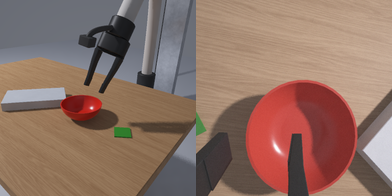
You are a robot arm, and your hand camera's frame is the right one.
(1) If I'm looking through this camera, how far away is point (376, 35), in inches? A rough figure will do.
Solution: 10 inches
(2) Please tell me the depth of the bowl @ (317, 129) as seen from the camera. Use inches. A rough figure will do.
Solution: 9 inches
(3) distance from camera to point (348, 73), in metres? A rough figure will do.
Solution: 0.24 metres
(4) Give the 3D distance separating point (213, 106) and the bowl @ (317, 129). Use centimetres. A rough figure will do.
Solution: 14 centimetres
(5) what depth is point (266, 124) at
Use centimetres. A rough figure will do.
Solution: 21 centimetres
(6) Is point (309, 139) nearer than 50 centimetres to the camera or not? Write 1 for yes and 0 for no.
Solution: 1
